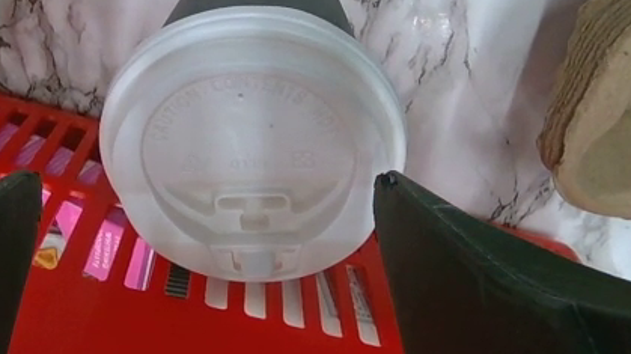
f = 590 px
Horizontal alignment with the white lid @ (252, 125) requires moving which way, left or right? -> right
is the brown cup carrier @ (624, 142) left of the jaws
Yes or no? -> No.
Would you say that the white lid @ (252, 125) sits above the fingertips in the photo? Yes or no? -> Yes.
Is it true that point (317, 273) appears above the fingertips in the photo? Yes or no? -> No.
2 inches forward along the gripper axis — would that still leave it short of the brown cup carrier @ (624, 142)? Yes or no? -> Yes.
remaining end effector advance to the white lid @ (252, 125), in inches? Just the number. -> 0.7
